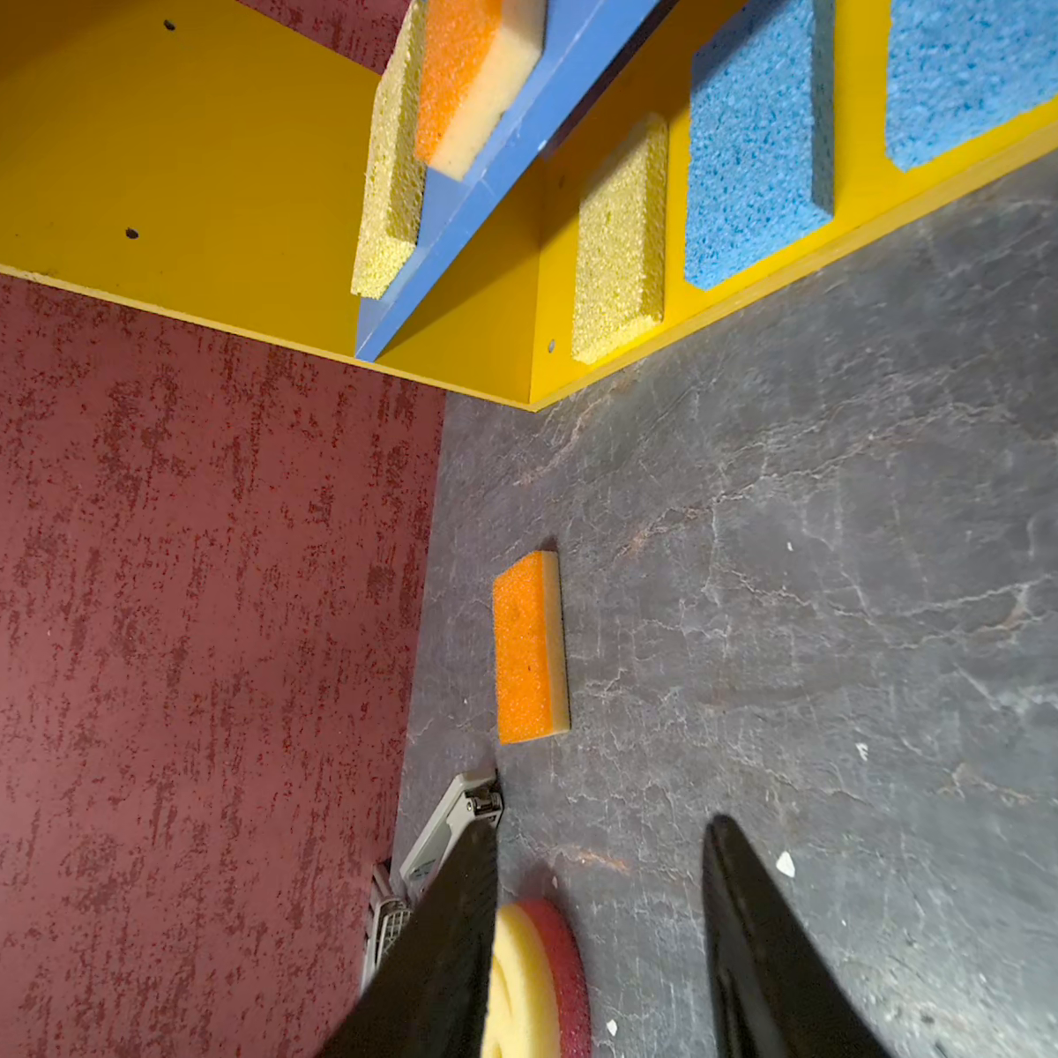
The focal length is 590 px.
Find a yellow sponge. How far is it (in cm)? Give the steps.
Location: (621, 218)
Endpoints: (617, 348), (628, 137)
Size in the image = sqrt((628 - 617)^2 + (348 - 137)^2) = 211 px
Actual size: about 12.2 cm
Depth = focal length * actual size / size in the image = 590 * 12.2 / 211 = 34.1 cm
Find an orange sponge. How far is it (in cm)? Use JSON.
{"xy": [532, 699], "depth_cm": 39.4}
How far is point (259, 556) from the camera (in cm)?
64.5
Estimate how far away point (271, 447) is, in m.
0.653
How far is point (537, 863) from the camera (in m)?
0.400
